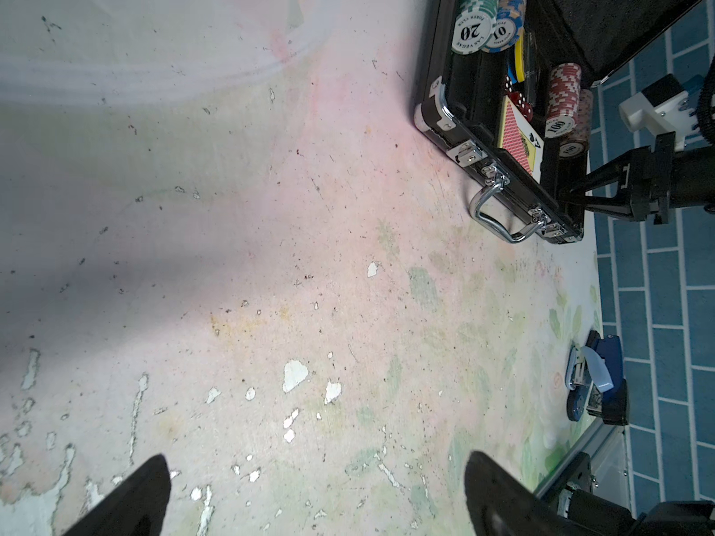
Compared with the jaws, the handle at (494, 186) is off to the right.
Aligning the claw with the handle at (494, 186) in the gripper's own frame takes 7.1 in right and 1.0 in up.
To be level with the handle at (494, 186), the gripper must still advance 9.9 in.
